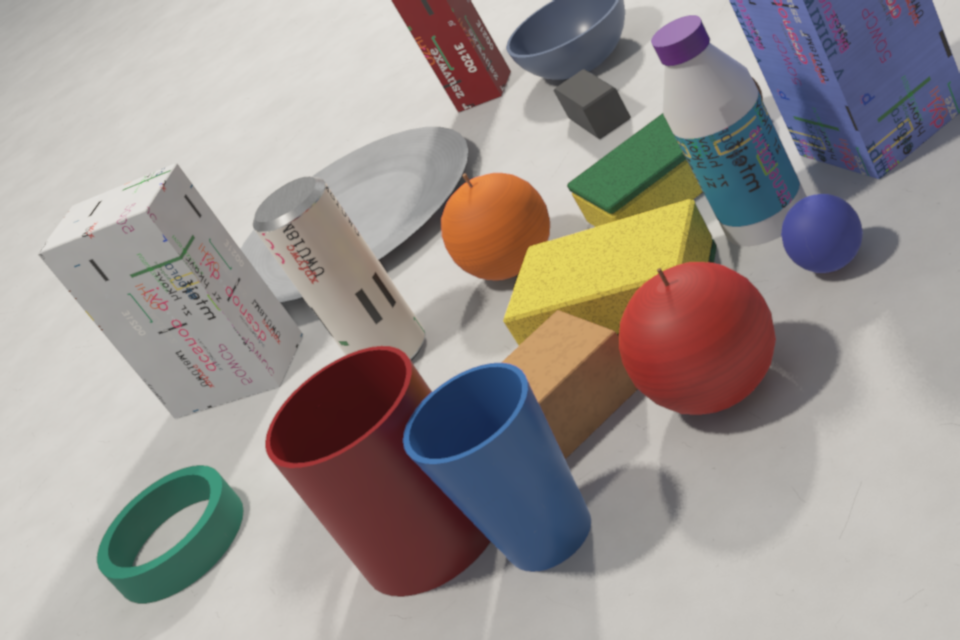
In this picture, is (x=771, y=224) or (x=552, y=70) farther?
(x=552, y=70)

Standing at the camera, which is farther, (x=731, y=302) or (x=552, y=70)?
(x=552, y=70)

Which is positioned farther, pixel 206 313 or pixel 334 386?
pixel 206 313

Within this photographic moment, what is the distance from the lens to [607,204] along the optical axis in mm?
867

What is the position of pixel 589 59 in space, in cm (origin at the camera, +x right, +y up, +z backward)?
(8.6, 20.6, -109.3)

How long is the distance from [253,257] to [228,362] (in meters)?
0.193

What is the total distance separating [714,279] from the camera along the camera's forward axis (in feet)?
2.241

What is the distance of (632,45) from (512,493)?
567 mm

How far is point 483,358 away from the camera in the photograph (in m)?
0.866

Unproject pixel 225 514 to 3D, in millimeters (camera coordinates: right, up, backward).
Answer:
(-156, -119, -846)

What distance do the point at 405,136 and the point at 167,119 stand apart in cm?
53.6

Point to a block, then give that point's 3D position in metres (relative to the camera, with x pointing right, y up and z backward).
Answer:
[592, 104], at (0.082, 0.156, -1.003)

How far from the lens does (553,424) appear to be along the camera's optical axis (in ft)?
2.413

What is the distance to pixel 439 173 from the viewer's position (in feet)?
3.564

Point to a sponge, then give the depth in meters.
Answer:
(604,267), 0.803 meters

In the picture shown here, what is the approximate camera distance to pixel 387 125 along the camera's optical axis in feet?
4.101

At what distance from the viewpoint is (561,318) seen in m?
0.779

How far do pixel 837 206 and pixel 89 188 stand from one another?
1035mm

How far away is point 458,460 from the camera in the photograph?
634mm
